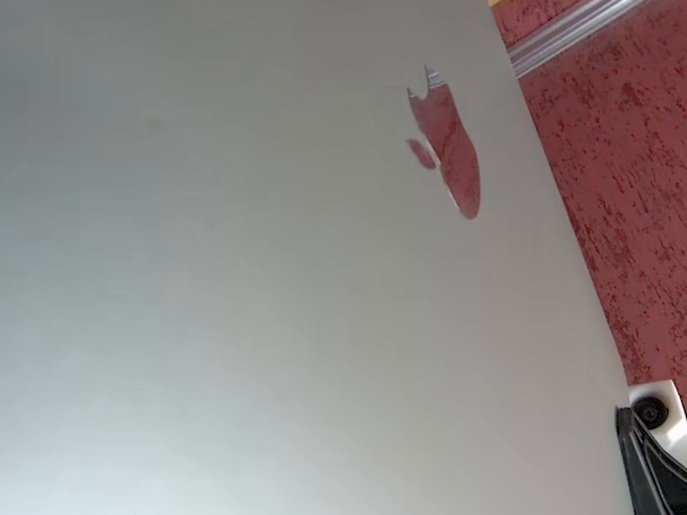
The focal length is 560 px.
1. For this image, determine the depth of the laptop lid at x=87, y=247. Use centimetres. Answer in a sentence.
In this image, the depth of the laptop lid at x=87, y=247 is roughly 4.6 centimetres.
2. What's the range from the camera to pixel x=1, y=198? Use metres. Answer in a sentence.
From the lens, pixel x=1, y=198 is about 0.044 metres away.
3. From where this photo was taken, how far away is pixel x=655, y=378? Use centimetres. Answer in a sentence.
Measured from the camera, pixel x=655, y=378 is 61.8 centimetres away.
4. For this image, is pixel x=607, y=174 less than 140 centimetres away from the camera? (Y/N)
Y
